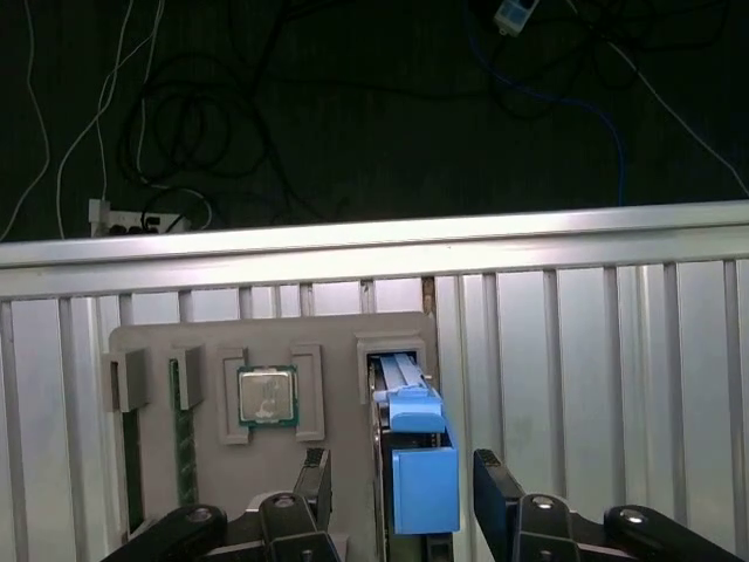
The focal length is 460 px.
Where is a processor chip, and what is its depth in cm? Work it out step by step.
Location: (267, 396)
Edges: (237, 397), (296, 395)
Apparent span = sqrt((296 - 237)^2 + (397 - 395)^2) = 59 px
True span ≈ 3.6 cm
Distance = focal length * true span / apparent span = 460 * 3.6 / 59 = 28.1 cm
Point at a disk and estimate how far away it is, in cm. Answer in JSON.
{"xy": [404, 404], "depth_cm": 14.4}
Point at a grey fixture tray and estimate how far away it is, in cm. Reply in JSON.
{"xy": [339, 334], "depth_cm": 29.4}
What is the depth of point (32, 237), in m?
1.148
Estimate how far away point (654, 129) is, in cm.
112.3
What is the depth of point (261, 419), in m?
0.283
